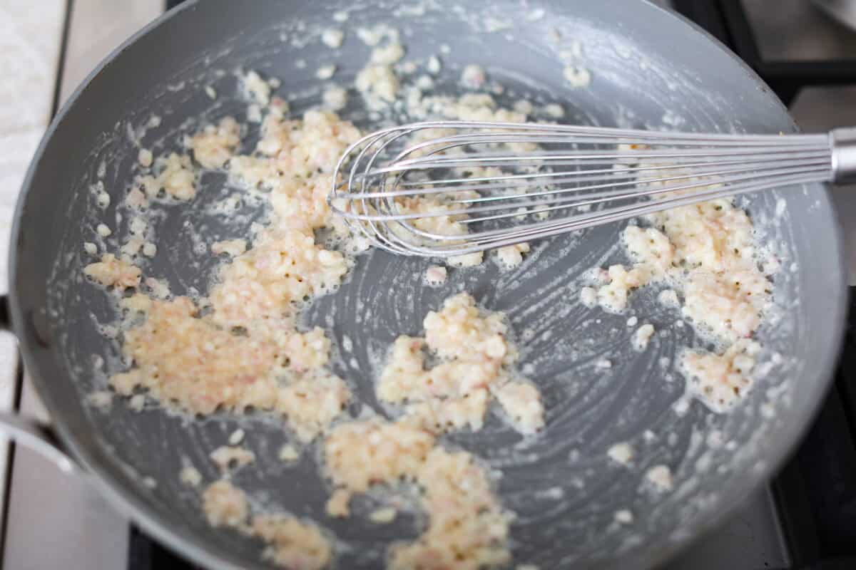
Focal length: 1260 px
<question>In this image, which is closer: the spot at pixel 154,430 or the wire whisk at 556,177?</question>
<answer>the spot at pixel 154,430</answer>
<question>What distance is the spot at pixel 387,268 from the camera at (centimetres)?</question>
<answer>41.9 centimetres</answer>
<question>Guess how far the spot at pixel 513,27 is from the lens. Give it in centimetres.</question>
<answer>46.1 centimetres</answer>
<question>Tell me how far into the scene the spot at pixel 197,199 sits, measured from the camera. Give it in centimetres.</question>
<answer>42.9 centimetres</answer>
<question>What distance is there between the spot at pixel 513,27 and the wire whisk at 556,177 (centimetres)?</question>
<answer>6.1 centimetres</answer>
